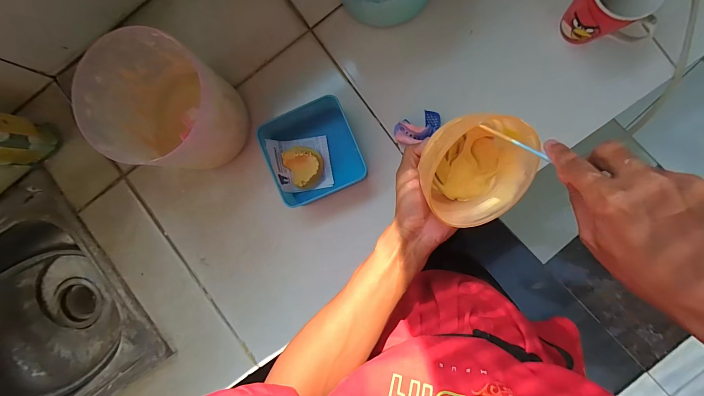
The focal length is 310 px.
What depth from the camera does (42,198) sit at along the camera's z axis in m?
0.542

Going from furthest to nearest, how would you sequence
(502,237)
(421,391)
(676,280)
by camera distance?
(502,237)
(421,391)
(676,280)

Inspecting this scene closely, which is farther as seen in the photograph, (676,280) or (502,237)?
(502,237)

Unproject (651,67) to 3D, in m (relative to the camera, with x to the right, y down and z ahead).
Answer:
(0.460, -0.201, 0.472)

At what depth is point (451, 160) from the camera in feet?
1.213

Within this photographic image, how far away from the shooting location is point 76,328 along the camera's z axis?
67.5 cm

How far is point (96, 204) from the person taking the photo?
1.702 ft

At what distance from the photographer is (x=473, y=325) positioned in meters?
0.347

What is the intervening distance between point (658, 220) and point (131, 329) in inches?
27.91

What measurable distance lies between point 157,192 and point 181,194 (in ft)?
0.157

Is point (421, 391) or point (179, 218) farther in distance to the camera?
point (179, 218)

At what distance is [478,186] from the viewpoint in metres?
0.362

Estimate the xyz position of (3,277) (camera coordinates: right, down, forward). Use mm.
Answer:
(-711, 164, 628)

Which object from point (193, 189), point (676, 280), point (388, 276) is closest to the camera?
point (676, 280)

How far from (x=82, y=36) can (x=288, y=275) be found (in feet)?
1.871

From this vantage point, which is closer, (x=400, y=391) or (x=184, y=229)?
(x=400, y=391)

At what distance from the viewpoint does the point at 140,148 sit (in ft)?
1.470

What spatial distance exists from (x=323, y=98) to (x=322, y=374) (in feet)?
1.147

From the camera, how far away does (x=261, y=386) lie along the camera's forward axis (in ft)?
0.977

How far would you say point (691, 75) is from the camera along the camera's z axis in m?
1.318

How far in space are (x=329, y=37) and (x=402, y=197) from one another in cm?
31.8

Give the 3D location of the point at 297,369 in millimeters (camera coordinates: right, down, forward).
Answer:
(-58, 181, 324)

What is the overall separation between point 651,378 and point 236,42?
6.409ft
